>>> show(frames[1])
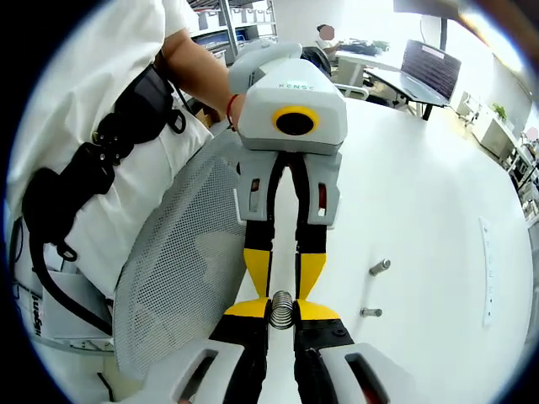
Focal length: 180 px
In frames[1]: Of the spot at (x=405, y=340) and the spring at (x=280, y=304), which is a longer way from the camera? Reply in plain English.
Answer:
The spot at (x=405, y=340) is farther.
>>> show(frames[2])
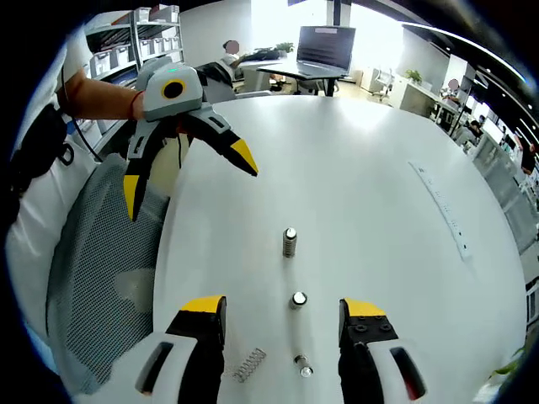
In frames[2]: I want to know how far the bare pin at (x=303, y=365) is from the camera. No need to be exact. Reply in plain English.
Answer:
It's 16 cm away.
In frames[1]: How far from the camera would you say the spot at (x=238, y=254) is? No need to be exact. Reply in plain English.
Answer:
It's 32 cm away.
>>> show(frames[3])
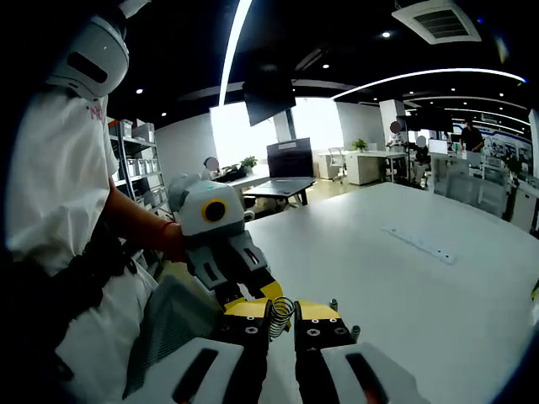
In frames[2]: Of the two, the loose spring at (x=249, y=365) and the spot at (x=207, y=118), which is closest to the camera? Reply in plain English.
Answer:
The loose spring at (x=249, y=365), by the look of it.
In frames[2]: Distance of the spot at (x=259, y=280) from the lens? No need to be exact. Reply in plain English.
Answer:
Around 22 cm.
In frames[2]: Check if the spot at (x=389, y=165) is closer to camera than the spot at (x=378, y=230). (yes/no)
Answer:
no
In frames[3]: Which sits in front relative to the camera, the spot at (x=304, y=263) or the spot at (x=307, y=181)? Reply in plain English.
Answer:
The spot at (x=304, y=263) is in front.
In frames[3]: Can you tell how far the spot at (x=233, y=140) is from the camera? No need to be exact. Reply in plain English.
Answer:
Close to 394 cm.
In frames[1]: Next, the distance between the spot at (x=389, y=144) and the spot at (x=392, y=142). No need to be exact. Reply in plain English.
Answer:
Approximately 2 cm.
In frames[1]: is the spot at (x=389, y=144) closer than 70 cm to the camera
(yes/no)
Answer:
yes
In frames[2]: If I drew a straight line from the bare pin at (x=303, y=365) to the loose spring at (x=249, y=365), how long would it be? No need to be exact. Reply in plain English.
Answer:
My estimate is 6 cm.
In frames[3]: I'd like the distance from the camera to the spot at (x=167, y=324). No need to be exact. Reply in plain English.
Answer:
23 cm or so.
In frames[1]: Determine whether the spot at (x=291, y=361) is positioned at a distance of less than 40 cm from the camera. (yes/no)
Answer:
yes
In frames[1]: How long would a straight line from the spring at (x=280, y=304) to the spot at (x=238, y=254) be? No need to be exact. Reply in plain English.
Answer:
Roughly 23 cm.
